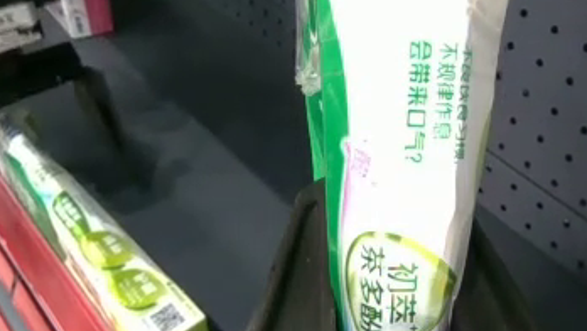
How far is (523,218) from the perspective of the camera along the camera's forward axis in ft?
1.364

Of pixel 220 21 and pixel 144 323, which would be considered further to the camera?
pixel 220 21

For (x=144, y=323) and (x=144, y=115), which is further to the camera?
(x=144, y=115)

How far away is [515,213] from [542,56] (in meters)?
0.125

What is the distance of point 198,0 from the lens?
1.957ft

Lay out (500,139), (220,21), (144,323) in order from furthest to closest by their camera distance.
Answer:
(220,21)
(500,139)
(144,323)

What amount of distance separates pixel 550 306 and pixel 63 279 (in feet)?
1.097

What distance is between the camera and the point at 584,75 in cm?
34.3

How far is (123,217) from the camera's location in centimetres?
39.6

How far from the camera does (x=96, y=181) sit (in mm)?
417

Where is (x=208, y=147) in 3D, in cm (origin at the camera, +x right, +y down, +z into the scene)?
(-6.8, -1.3, 44.9)

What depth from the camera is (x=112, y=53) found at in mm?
522

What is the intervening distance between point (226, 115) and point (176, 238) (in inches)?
5.19

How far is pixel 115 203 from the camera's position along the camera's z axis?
404 mm

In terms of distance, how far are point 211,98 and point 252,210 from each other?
0.128m

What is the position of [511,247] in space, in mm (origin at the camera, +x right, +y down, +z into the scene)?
(169, 63, 413)

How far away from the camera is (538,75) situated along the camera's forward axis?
367 millimetres

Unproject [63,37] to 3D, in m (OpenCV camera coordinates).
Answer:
(-0.207, -0.113, 0.528)

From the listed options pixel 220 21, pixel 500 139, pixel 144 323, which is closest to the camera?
pixel 144 323

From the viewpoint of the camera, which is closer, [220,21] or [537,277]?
[537,277]

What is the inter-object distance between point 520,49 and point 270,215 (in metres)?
0.208

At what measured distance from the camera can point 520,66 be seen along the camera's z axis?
1.230 ft

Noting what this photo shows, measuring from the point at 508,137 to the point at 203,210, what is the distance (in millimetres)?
230
